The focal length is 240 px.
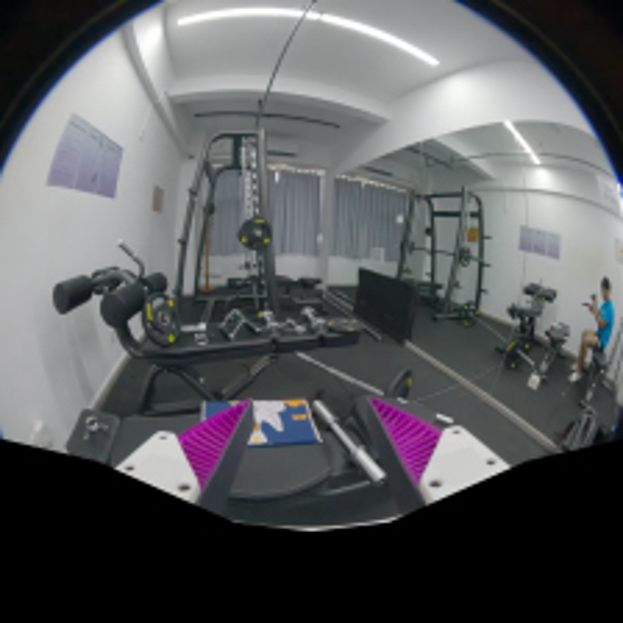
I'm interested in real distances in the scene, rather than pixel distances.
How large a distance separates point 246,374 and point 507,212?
18.311 ft

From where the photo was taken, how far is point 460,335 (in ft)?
10.352

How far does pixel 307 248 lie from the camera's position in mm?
5273

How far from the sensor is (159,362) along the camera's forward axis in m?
0.967

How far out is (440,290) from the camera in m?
5.074

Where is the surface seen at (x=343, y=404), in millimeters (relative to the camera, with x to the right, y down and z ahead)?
(225, 664, 1622)

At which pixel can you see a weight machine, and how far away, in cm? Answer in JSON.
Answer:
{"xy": [112, 301], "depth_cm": 68.5}

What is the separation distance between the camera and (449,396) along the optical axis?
1.738 m

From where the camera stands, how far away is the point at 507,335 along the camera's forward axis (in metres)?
3.243

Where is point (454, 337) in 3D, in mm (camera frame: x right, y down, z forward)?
(2041, 391, 3034)

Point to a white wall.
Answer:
[84, 168]

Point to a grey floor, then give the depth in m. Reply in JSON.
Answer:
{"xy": [293, 376], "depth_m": 1.943}

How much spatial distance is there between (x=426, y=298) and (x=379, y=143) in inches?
133.69

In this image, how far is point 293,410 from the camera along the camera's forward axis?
76.5 cm

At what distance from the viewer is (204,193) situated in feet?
12.570

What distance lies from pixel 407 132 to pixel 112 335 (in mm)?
3688

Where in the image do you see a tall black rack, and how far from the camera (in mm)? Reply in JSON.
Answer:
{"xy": [262, 184], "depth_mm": 2197}

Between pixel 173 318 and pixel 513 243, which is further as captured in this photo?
pixel 513 243

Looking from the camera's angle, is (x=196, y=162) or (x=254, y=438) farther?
(x=196, y=162)

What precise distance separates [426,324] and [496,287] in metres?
2.331

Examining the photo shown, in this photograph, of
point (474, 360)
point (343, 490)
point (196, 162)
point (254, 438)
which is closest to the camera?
point (254, 438)
